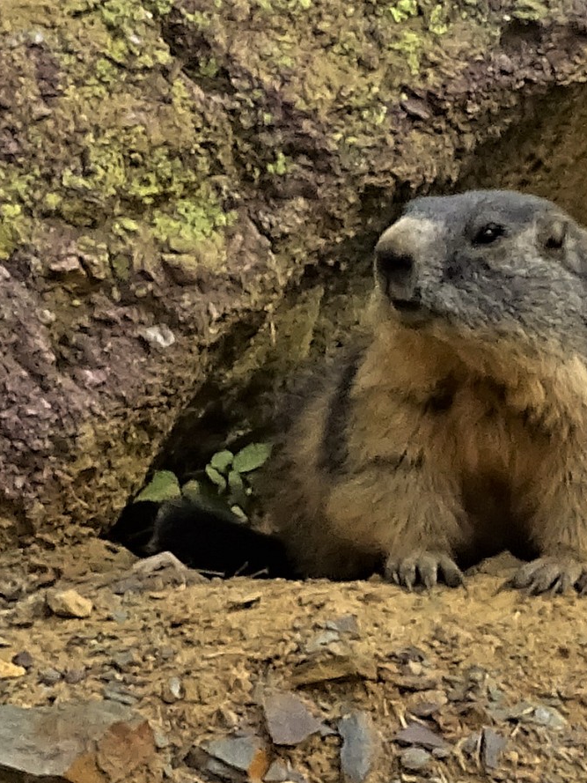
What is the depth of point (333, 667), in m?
2.871
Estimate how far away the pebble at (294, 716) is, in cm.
274.6
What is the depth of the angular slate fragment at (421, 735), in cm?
274.0
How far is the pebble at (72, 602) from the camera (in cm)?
328.5
